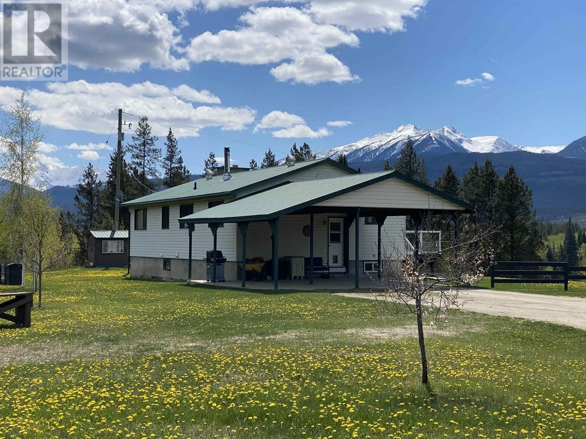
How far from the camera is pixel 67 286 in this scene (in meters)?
27.3

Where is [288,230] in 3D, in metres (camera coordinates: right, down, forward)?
(-0.21, 0.51, 27.27)

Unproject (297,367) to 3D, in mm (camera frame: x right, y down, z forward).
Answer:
(66, 2241, 8883)

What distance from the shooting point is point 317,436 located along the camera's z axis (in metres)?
5.89

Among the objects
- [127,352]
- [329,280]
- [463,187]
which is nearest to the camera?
[127,352]

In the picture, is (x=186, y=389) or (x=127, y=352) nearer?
(x=186, y=389)

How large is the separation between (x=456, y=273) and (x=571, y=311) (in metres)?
9.88

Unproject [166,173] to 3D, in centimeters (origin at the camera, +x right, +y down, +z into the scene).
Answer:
(-1569, -569, 7275)

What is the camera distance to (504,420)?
6.45 metres

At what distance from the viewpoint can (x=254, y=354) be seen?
9.88m

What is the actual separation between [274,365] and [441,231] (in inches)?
870

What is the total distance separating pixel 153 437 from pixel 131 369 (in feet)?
10.4

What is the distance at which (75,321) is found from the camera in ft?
46.7

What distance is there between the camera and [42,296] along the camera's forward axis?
21953 mm

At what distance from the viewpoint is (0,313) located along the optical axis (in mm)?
13500

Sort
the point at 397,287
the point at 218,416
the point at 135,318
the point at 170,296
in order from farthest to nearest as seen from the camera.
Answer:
1. the point at 170,296
2. the point at 135,318
3. the point at 397,287
4. the point at 218,416

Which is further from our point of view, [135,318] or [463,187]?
[463,187]

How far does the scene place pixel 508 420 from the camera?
21.1 feet

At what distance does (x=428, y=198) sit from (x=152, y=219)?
17.2 meters

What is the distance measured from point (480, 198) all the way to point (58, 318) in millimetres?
37653

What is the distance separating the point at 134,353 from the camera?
398 inches

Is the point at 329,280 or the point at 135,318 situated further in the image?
the point at 329,280

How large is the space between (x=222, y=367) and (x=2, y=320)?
868 centimetres
